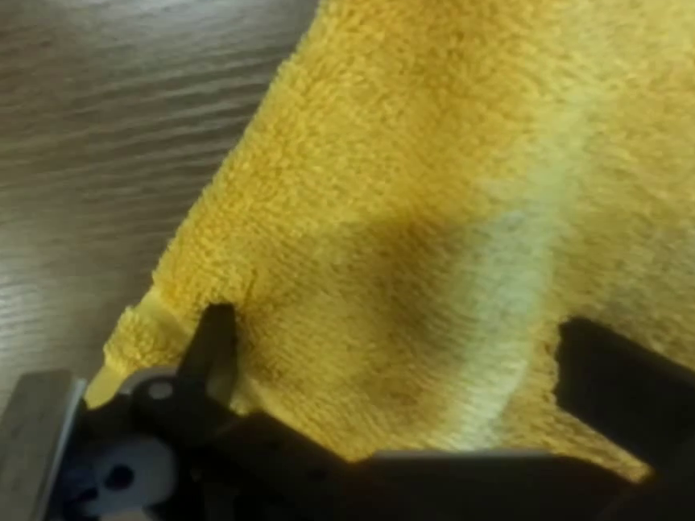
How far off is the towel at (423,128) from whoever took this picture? 14.2 cm.
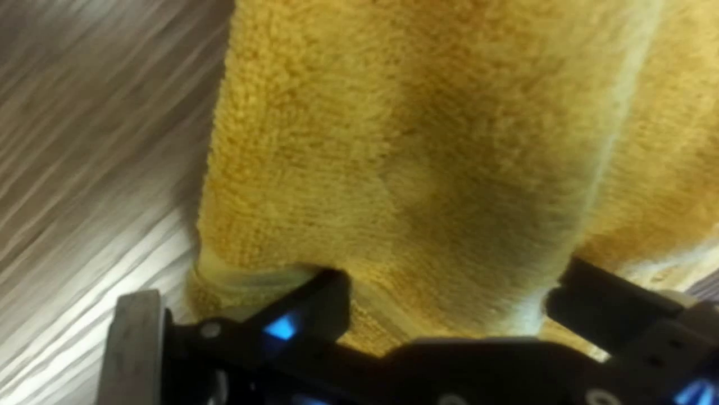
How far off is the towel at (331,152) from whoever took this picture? 11.2 cm.
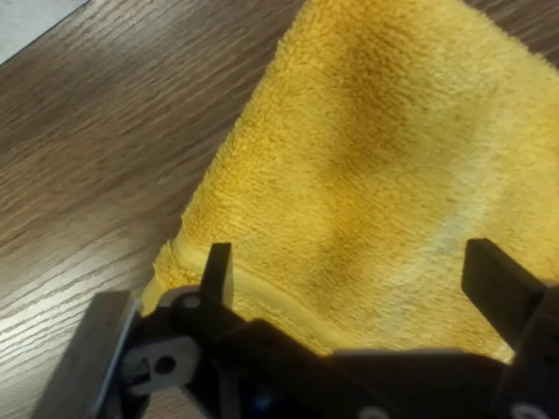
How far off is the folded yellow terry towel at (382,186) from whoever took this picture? 16.6 cm.
